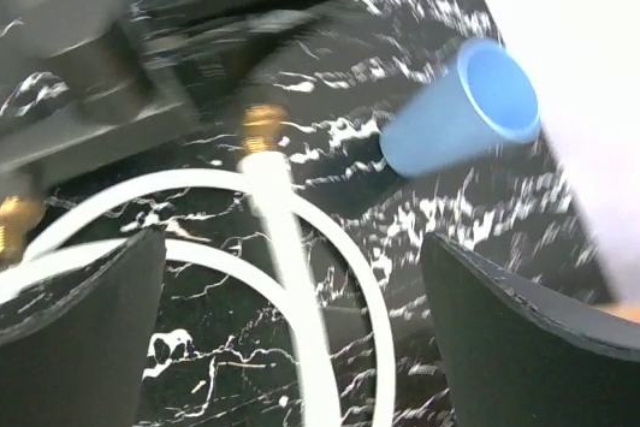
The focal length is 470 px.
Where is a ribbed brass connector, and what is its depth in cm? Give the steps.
Location: (262, 122)
Opposite edges: (244, 129), (280, 129)
Size in pixels = 280 − 244 = 36 px
Actual size ≈ 2.1 cm
Distance = focal length × actual size / size in pixels = 470 × 2.1 / 36 = 27.4 cm
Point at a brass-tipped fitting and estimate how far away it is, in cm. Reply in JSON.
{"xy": [17, 215], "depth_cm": 25.3}
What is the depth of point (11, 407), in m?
0.07
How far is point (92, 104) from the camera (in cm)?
24.8
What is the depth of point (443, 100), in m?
0.38
